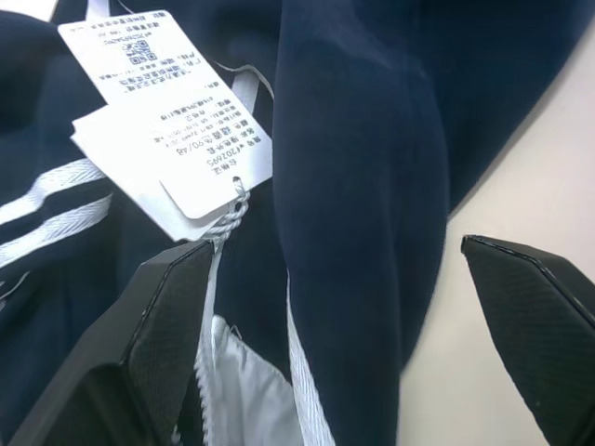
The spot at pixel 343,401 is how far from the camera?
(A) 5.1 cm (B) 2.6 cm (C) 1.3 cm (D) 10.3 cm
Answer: D
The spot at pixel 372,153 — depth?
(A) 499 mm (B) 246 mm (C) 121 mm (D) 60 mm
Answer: C
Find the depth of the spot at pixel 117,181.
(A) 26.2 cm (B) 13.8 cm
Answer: B
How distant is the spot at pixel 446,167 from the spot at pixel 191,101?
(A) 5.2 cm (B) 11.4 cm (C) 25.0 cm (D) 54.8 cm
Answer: B
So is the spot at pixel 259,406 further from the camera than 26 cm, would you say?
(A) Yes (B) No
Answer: B
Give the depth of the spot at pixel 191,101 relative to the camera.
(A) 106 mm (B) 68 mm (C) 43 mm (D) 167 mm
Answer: D
